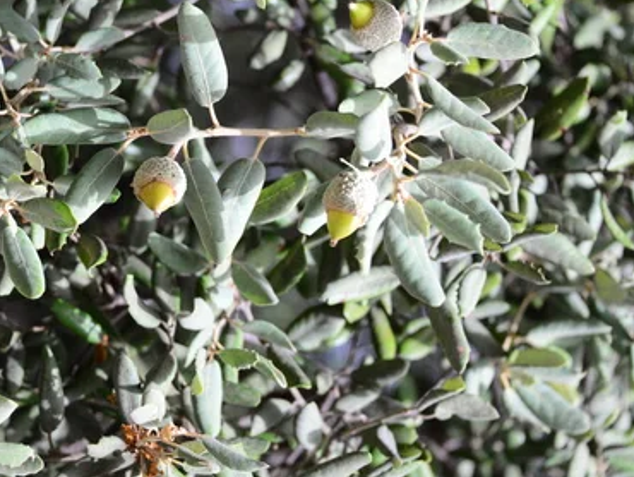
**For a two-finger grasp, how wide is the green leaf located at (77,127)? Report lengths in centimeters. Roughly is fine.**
roughly 1 centimetre

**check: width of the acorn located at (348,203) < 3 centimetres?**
yes

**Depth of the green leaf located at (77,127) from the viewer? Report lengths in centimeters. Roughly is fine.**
roughly 59 centimetres

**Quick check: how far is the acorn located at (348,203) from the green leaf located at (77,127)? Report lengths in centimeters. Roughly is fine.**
roughly 9 centimetres

